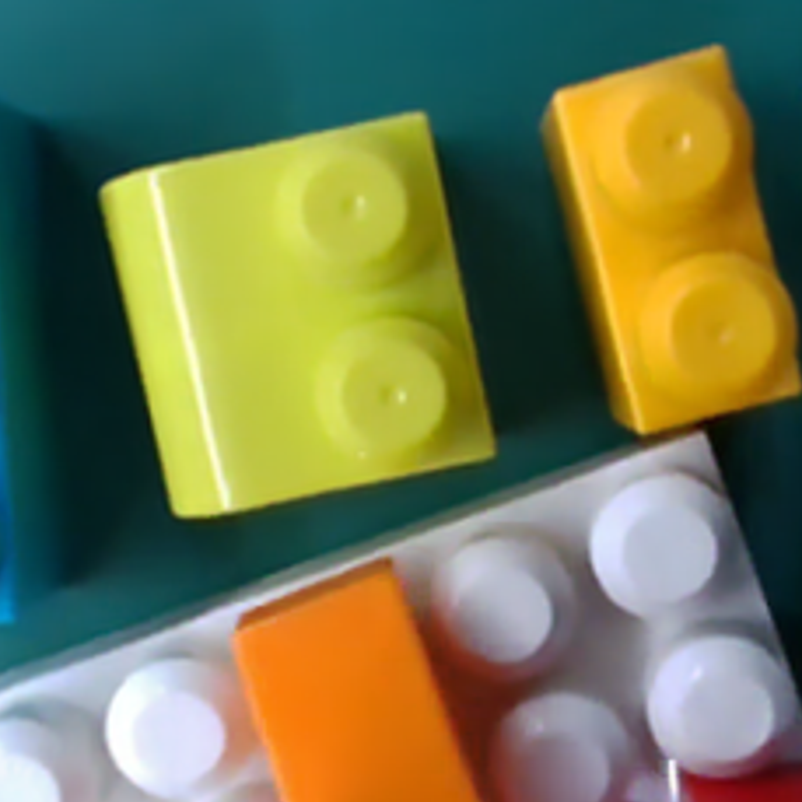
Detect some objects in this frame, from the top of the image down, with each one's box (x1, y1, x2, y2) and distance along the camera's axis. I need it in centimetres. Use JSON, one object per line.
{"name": "yellow toy brick", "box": [543, 46, 802, 434], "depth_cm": 27.6}
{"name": "yellow toy brick", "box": [102, 112, 494, 518], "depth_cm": 28.1}

